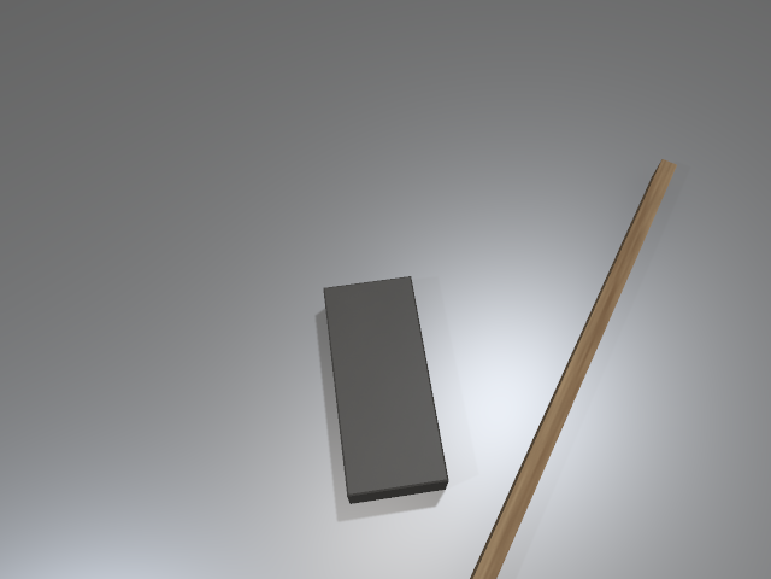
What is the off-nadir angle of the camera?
26°
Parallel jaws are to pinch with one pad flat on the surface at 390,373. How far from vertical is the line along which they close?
0°
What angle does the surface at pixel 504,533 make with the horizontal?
0°
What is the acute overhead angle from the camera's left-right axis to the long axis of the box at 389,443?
82°
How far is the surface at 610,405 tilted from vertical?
90°
